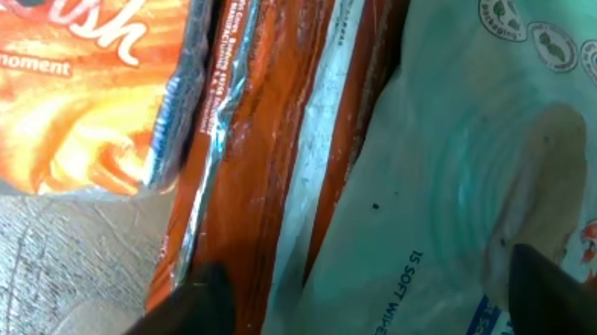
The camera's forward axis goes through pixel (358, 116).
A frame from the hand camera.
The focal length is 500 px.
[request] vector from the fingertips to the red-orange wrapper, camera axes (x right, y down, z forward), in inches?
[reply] (-0.3, -2.2, 0.2)
